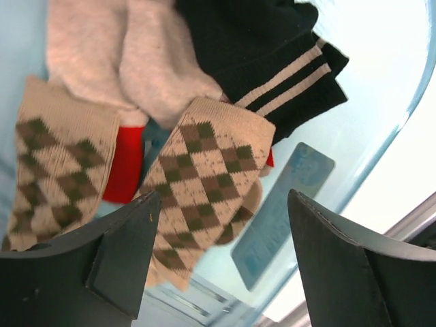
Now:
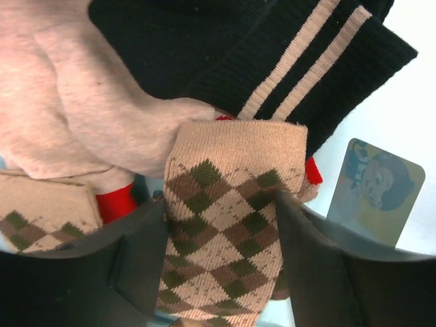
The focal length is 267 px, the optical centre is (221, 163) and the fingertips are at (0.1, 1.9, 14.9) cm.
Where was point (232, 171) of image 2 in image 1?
[222, 135]
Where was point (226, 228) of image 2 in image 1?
[204, 176]
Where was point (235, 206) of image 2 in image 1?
[216, 163]
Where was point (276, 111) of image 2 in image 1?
[260, 109]
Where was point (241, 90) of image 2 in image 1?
[243, 87]
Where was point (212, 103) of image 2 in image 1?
[223, 89]
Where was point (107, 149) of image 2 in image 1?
[143, 94]
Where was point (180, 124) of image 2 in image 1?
[196, 96]
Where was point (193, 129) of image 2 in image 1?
[204, 101]
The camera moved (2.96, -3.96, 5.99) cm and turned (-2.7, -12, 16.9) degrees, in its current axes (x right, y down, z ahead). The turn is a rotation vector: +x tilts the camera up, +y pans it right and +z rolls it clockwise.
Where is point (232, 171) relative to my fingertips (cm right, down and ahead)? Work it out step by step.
In image 1: (222, 135)
Lens distortion: small
Corrected for the turn = (222, 135) rotated by (2.7, 12, -16.9) degrees = (268, 114)
Disparity in y = 114 − 171 = -57 px
Pixels from centre = 114 − 163 = -49 px
Depth = (focal length × move down − pixels from centre × move ahead) ÷ disparity = (267 × (-3.96) − (-49) × 5.99) ÷ (-57) = (-1057.32 − (-293.51)) ÷ (-57) = -763.81 ÷ (-57) = 13.4 cm
Right of the camera = (x − centre x) × depth ÷ focal length = (232 − 221) × 13.4 ÷ 267 = 0.6 cm
Down from the camera = (y − centre y) × depth ÷ focal length = (171 − 163) × 13.4 ÷ 267 = 0.4 cm
From the fingertips = (right, down, depth) − fingertips = (0.6, 0.4, 13.4) − (0.1, 1.9, 14.9) = (0.5, -1.5, -1.5) cm
Is that point where the fingertips would close? no
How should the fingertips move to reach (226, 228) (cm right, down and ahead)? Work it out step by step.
In image 1: (204, 176)
Lens distortion: small
Corrected for the turn = (204, 176) rotated by (2.7, 12, -16.9) degrees = (262, 160)
Disparity in y = 160 − 228 = -68 px
Pixels from centre = 160 − 163 = -3 px
Depth = (focal length × move down − pixels from centre × move ahead) ÷ disparity = (267 × (-3.96) − (-3) × 5.99) ÷ (-68) = (-1057.32 − (-17.97)) ÷ (-68) = -1039.35 ÷ (-68) = 15.3 cm
Right of the camera = (x − centre x) × depth ÷ focal length = (226 − 221) × 15.3 ÷ 267 = 0.3 cm
Down from the camera = (y − centre y) × depth ÷ focal length = (228 − 163) × 15.3 ÷ 267 = 3.7 cm
From the fingertips = (right, down, depth) − fingertips = (0.3, 3.7, 15.3) − (0.1, 1.9, 14.9) = (0.2, 1.8, 0.4) cm
Is that point where the fingertips would close? maybe
